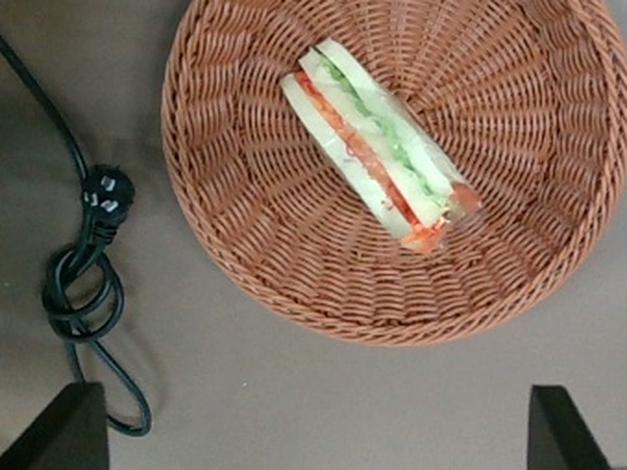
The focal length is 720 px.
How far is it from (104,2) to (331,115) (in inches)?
7.26

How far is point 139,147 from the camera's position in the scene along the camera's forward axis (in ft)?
1.712

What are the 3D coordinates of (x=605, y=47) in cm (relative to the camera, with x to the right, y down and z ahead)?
(17.2, -11.0, 39.9)

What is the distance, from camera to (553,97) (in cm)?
45.9

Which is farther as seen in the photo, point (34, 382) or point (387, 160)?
point (34, 382)

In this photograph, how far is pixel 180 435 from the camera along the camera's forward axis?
61.6 cm

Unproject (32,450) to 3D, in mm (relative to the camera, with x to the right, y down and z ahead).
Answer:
(-47, 36, 128)

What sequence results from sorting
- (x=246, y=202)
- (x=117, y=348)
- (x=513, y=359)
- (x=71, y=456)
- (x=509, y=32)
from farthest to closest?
(x=117, y=348), (x=513, y=359), (x=246, y=202), (x=509, y=32), (x=71, y=456)

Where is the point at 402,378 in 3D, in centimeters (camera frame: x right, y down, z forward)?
(7.1, 11.1, 57.0)

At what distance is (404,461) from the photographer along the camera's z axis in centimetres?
60.1

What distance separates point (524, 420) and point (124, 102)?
0.389 metres

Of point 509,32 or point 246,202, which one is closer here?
point 509,32

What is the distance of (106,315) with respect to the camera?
57.4 cm

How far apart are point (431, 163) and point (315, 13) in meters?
0.140

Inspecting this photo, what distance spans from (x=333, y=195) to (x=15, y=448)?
1.262 ft

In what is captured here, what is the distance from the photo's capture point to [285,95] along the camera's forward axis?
0.456m

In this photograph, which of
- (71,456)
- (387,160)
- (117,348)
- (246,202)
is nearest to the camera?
(71,456)

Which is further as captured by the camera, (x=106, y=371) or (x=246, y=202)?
(x=106, y=371)

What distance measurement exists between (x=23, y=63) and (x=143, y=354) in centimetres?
23.8

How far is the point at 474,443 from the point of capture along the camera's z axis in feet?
1.923

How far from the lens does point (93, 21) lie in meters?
0.491

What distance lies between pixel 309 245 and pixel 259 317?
0.080 meters

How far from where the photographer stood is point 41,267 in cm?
56.9
